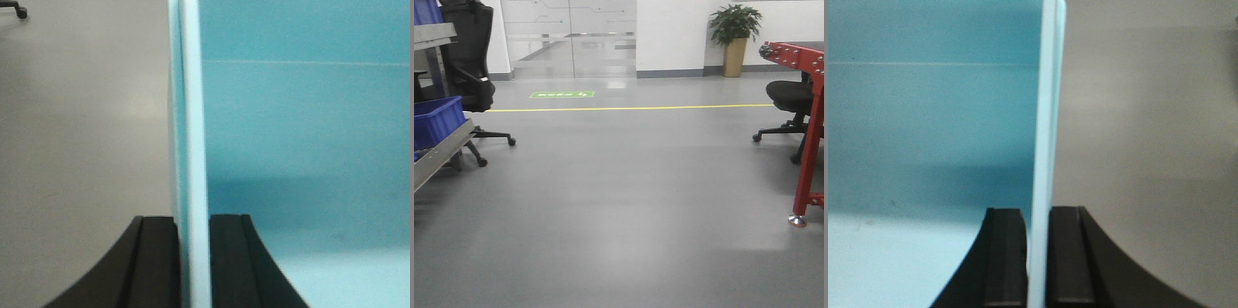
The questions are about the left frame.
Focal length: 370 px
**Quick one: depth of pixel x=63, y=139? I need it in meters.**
Somewhere near 1.471 m.

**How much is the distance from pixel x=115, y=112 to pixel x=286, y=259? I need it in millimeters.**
Best guess: 1363 mm.

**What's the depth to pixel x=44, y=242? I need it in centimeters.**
Approximately 124.3 cm.

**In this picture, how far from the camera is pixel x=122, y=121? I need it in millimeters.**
Close to 1496 mm.

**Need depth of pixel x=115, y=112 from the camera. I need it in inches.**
59.3 in.

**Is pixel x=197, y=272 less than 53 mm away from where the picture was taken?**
No

